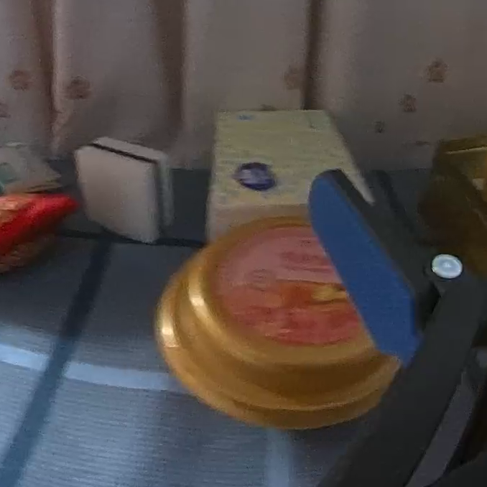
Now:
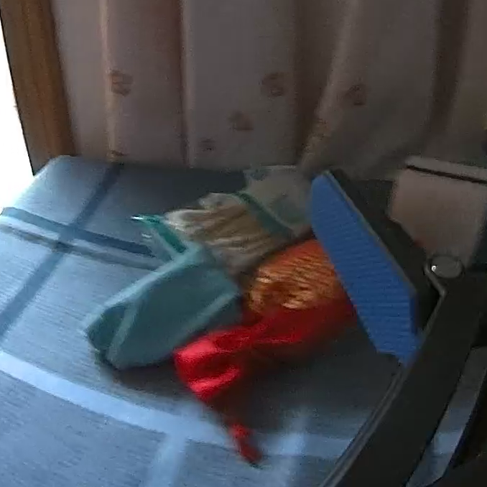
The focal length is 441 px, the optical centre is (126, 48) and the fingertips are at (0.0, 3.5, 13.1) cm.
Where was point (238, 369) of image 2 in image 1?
out of view
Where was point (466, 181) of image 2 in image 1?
[133, 159]
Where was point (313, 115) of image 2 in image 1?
[53, 105]
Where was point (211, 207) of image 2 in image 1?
out of view
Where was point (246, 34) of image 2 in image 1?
out of view
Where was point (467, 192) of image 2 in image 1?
[130, 168]
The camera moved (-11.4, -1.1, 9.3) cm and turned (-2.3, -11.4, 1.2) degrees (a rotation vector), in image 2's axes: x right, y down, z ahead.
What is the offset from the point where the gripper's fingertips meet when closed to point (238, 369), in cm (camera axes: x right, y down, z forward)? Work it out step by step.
Match in image 1: out of view, so can't triangulate
Estimated depth: about 14.2 cm
Right of the camera: about 4.6 cm
Down from the camera: about 13.2 cm
Offset = (right, down, depth) - fingertips = (4.6, 13.2, 14.2) - (0.0, 3.5, 13.1) = (4.6, 9.7, 1.1) cm
Is that point where the fingertips would close? no
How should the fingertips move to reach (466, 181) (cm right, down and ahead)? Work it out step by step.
Match in image 1: (133, 159)
Lens distortion: too large to triangulate
Estimated depth: about 16.6 cm
Right of the camera: about 17.2 cm
Down from the camera: about 6.7 cm
Offset = (right, down, depth) - fingertips = (17.2, 6.7, 16.6) - (0.0, 3.5, 13.1) = (17.2, 3.2, 3.5) cm
Is that point where the fingertips would close? no
